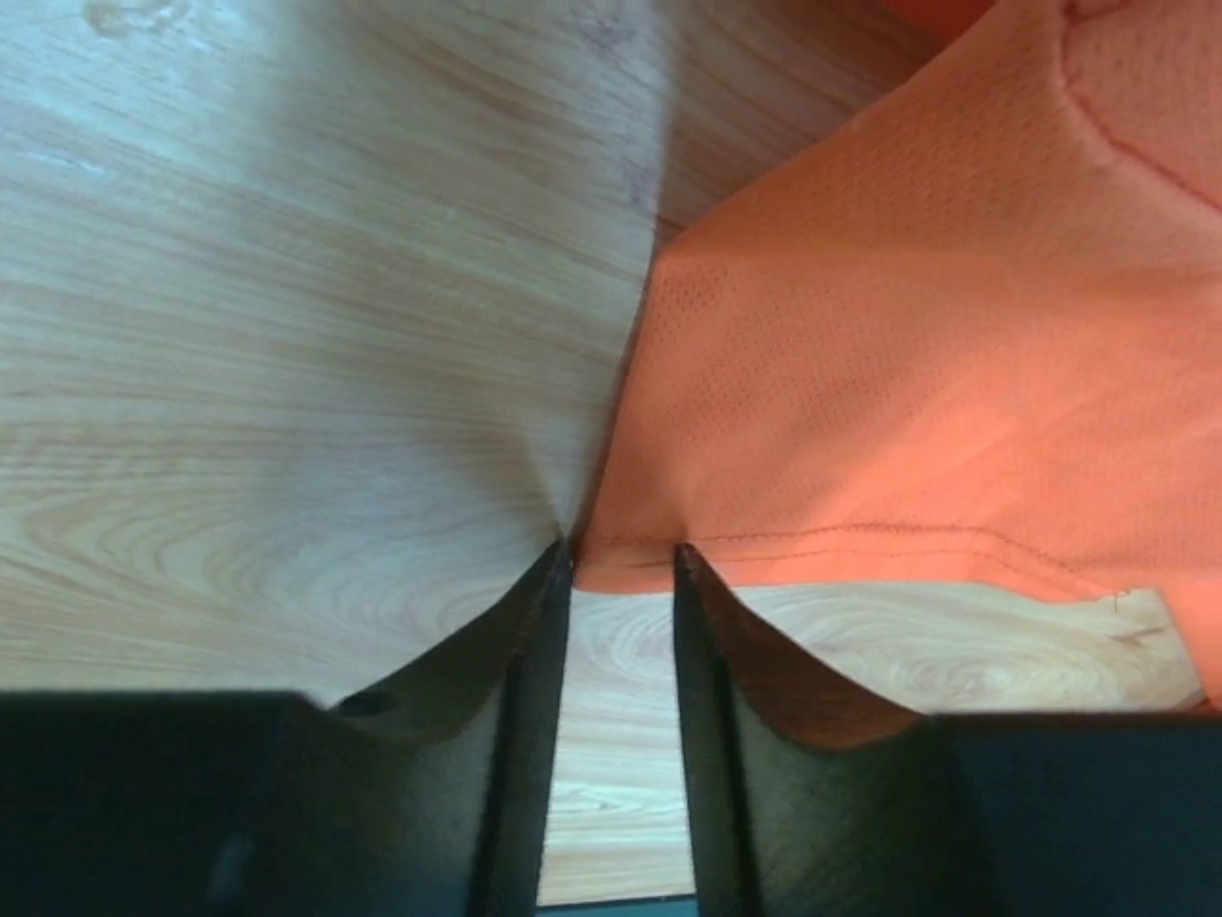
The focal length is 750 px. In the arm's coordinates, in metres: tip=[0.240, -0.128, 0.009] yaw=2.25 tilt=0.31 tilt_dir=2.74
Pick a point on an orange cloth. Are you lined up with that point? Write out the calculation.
Orange cloth: pixel (927, 358)
Spot straight below the gripper: (614, 555)
Error right in the picture ≈ 0.054 m
Error up in the picture ≈ 0.043 m
Picture right, in the arm's axes = (cos(yaw), sin(yaw)) = (cos(2.25), sin(2.25)) = (-0.628, 0.778)
Picture up, in the arm's axes = (-sin(yaw), cos(yaw)) = (-0.778, -0.628)
Move = error right × picture right + error up × picture up = 0.054 × (-0.628, 0.778) + 0.043 × (-0.778, -0.628) = (-0.067, 0.015) m
Goal = tip + move = (0.240, -0.128) + (-0.067, 0.015) = (0.173, -0.113) m
Distance to move = √((-0.067)² + 0.015²) = 0.069 m
Lined up (within 0.02 m)? 0.069 ≥ 0.02, so no
